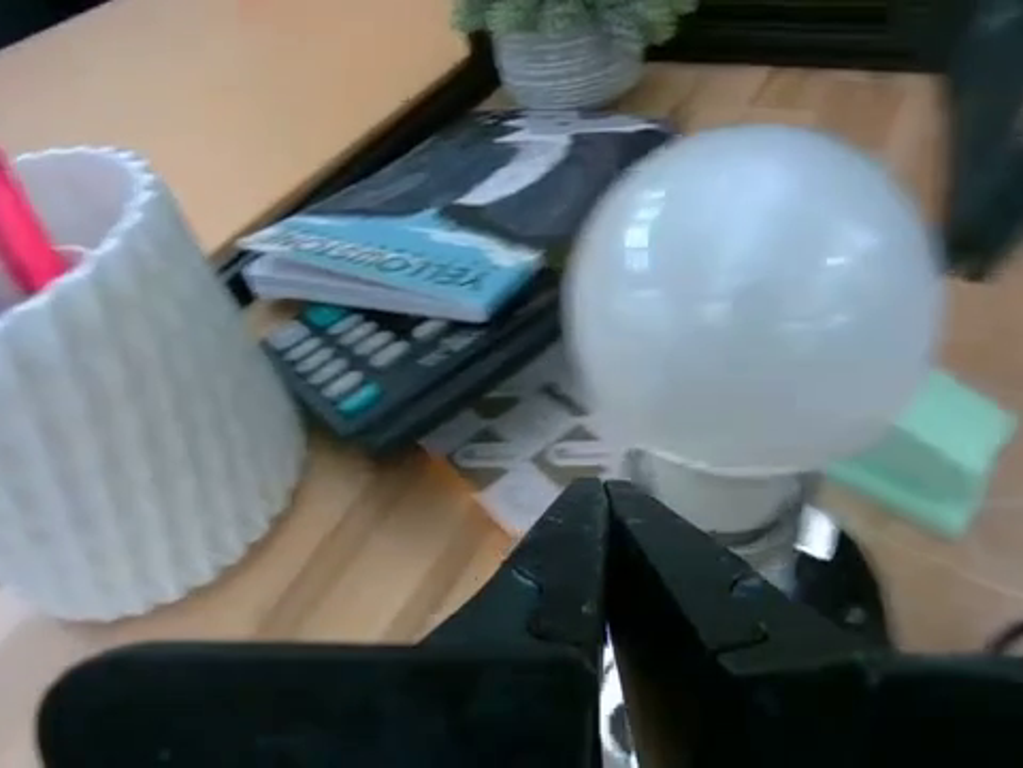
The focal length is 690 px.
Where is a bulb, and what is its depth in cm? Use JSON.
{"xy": [755, 291], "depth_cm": 9.8}
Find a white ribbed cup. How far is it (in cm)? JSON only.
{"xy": [77, 444], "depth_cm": 18.5}
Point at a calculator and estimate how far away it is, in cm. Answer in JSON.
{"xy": [380, 370], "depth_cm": 27.0}
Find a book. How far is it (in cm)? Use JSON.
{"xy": [429, 242], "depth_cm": 31.9}
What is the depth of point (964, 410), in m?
0.20
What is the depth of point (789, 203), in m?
0.10
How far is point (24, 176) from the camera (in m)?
0.23
